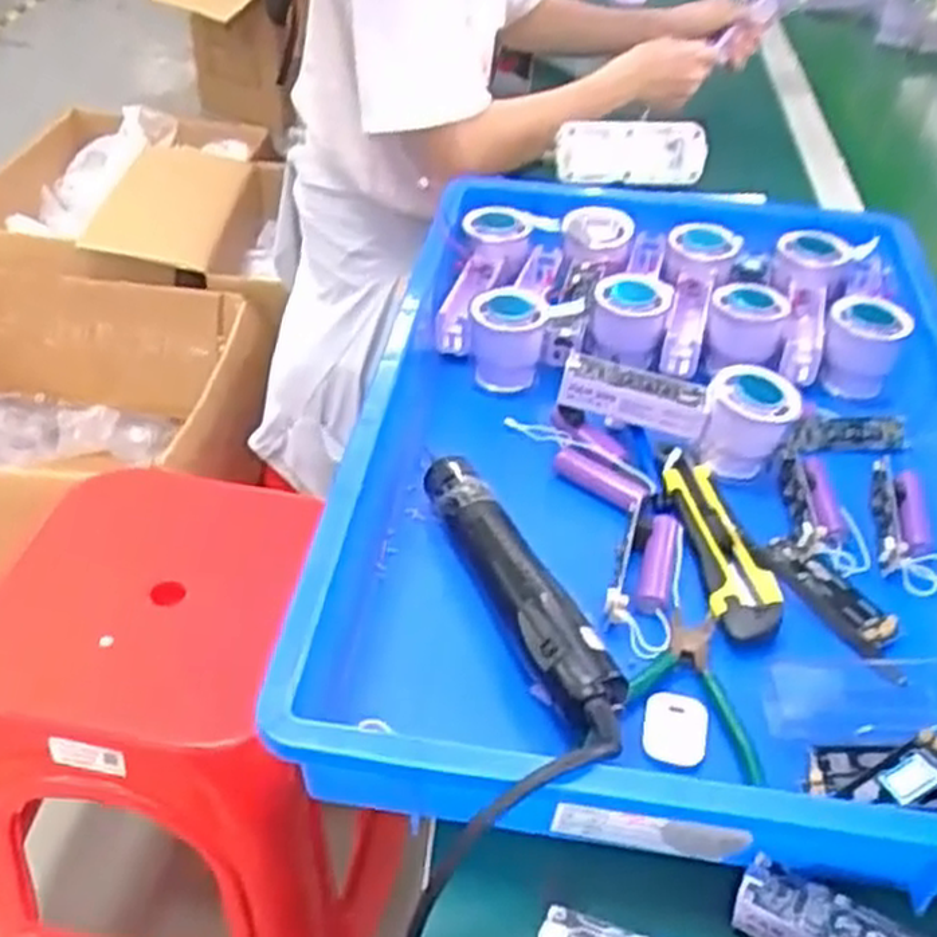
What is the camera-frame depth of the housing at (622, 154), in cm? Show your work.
Opposite edges: (553, 153), (708, 153)
Actual size across the line of sight ~ 15.1 cm
Size in the image = 708 - 553 = 155 px
Focal length ~ 990 px
Distance = focal length * actual size / size in the image = 990 * 15.1 / 155 = 96.4 cm
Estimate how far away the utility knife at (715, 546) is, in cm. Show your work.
Opposite edges: (663, 462), (769, 637)
Actual size across the line of sight ~ 12.2 cm
Size in the image = sqrt((769 - 663)**2 + (637 - 462)**2) = 205 px
Distance = focal length * actual size / size in the image = 990 * 12.2 / 205 = 58.9 cm
